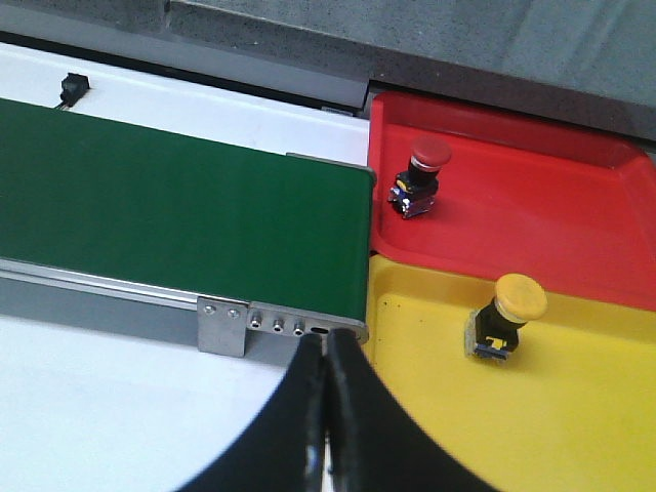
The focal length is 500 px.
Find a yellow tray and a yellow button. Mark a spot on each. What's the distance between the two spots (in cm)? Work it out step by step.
Yellow tray: at (559, 417), depth: about 38.3 cm
Yellow button: at (520, 297), depth: about 35.6 cm
Gap in the image plane: about 10.1 cm
Depth gap = 38.3 - 35.6 = 2.7 cm
Distance = sqrt(gap in the image plane^2 + depth gap^2) = sqrt(10.1^2 + 2.7^2) = 10.5 cm
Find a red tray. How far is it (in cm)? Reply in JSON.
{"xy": [549, 202], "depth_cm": 54.8}
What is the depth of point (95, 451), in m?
0.320
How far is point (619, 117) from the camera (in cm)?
55.0
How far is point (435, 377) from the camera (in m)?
0.389
